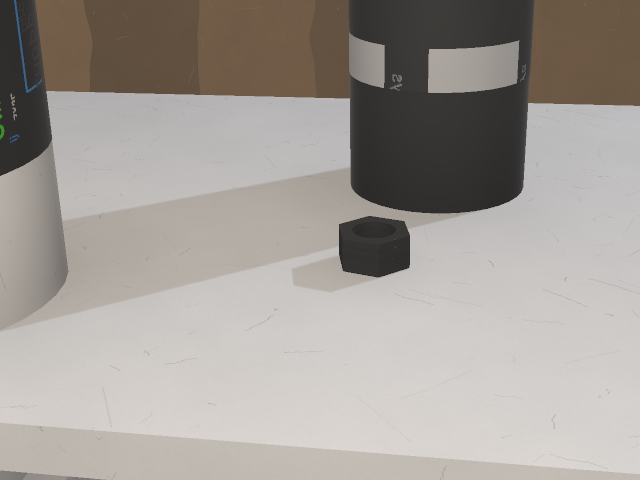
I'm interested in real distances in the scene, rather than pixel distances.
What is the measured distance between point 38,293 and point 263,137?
0.160m

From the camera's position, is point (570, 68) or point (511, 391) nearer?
point (511, 391)

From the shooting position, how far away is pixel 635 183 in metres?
0.361

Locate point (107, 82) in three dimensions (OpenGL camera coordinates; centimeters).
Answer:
(-15.5, 11.5, -76.3)

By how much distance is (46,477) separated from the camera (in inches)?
22.15

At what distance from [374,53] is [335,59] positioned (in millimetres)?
431

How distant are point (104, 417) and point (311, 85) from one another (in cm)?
55.4

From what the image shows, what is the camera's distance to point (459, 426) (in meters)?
0.223

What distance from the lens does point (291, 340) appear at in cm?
26.0

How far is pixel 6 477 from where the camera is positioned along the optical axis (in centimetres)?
54.2

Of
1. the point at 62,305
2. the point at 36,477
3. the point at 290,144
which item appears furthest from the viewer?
the point at 36,477

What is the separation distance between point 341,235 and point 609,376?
0.290ft

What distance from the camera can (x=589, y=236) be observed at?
31.8 centimetres

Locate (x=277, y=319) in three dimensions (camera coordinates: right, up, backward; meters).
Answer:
(-0.011, -0.021, -0.271)

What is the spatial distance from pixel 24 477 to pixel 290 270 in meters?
0.327

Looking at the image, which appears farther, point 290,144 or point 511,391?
point 290,144

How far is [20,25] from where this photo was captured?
0.847 ft

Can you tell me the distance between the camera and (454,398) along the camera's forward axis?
0.234m

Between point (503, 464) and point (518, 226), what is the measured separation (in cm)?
12.9

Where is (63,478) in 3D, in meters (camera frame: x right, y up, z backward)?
(-0.138, -0.128, -0.562)

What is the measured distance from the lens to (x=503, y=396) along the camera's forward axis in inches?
9.21

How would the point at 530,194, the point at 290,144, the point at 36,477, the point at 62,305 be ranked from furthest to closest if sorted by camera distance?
1. the point at 36,477
2. the point at 290,144
3. the point at 530,194
4. the point at 62,305

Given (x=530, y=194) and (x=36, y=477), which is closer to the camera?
(x=530, y=194)
